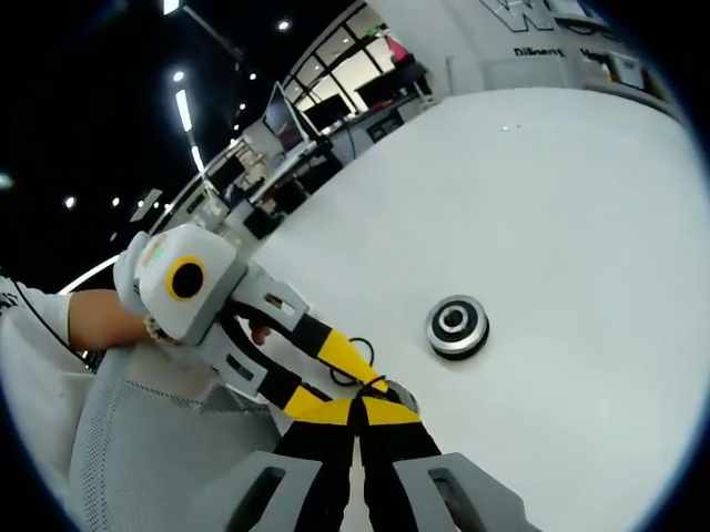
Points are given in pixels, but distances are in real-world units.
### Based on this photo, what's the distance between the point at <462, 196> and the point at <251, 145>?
about 503.8 centimetres

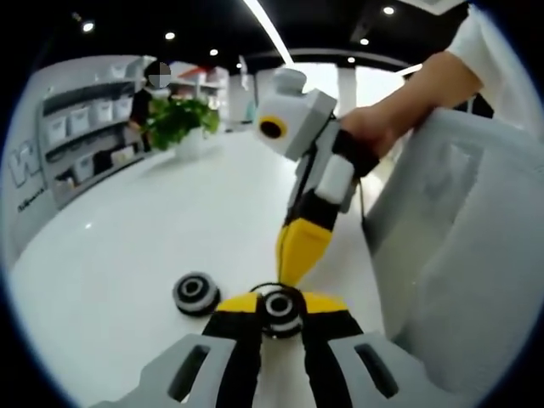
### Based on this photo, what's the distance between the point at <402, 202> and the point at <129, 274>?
about 35.6 centimetres

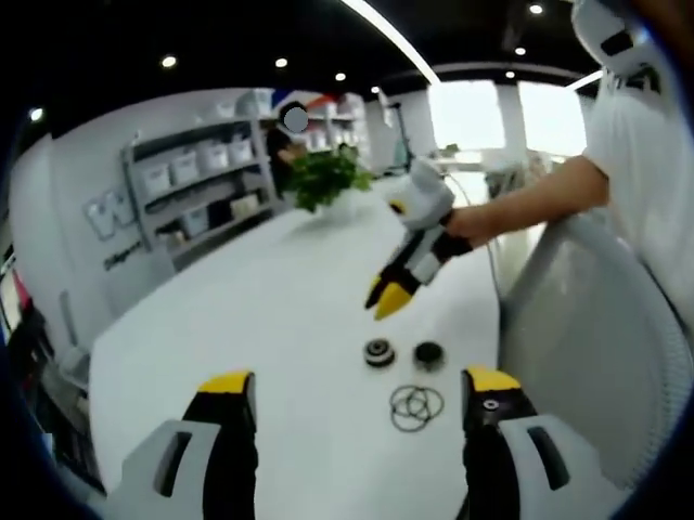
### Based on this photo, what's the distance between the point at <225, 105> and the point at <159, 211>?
about 129.5 centimetres

